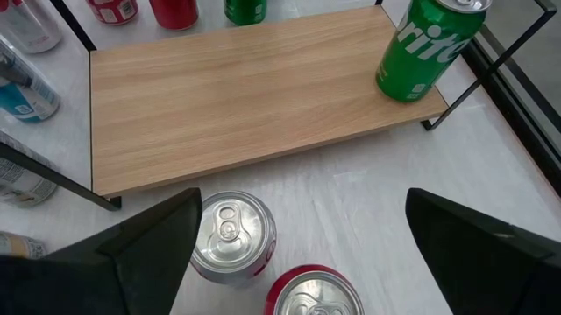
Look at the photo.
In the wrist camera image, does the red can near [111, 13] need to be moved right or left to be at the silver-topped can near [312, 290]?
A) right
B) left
A)
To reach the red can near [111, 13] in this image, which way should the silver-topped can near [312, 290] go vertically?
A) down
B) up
B)
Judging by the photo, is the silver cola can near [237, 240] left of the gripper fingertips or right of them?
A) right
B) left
B)
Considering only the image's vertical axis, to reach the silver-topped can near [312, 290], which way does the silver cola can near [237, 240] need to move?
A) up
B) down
B)
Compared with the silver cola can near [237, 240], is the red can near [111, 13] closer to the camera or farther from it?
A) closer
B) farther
B)
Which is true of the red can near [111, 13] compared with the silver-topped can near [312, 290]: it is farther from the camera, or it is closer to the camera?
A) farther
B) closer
A)
